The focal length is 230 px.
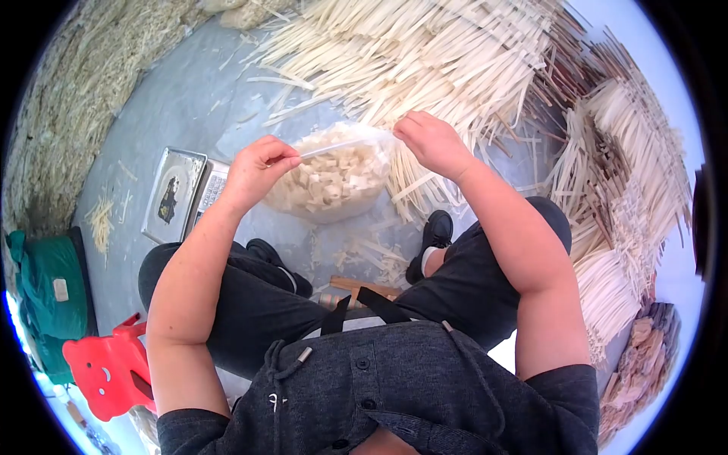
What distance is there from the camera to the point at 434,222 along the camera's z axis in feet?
2.29

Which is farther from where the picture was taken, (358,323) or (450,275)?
(450,275)

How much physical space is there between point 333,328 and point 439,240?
0.45 meters

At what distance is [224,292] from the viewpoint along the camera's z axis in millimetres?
327

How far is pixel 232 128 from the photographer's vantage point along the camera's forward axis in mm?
735

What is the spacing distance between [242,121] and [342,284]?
0.69 m

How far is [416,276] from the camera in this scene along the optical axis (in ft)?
2.18

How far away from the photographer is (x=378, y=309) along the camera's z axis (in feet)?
1.16

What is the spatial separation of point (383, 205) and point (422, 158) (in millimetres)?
396

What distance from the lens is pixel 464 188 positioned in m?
0.31

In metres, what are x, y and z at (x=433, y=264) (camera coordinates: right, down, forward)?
(0.207, 0.112, 0.598)

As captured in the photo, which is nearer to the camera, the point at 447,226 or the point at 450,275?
the point at 450,275

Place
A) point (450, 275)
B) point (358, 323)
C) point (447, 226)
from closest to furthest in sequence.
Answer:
point (358, 323)
point (450, 275)
point (447, 226)

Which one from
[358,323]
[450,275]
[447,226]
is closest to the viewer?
[358,323]

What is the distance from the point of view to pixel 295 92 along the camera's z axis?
753 millimetres

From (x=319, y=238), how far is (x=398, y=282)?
284 mm

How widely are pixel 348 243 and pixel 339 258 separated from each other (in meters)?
0.06

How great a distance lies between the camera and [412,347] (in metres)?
0.20

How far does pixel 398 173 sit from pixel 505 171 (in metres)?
0.47

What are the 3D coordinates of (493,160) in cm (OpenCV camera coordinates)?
(53.1, -24.5, 76.5)

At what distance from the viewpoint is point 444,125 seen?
0.31m

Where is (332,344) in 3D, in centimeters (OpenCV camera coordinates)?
(-2.4, 12.3, 21.3)
